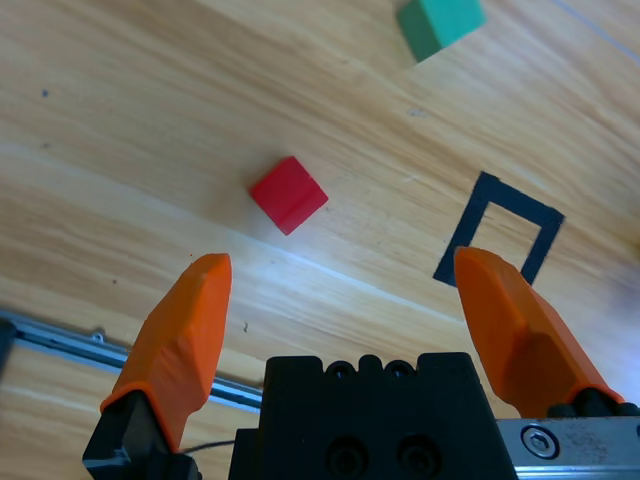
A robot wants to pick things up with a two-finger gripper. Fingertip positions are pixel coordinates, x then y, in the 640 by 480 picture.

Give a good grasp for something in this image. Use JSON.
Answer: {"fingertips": [[253, 223], [317, 167]]}

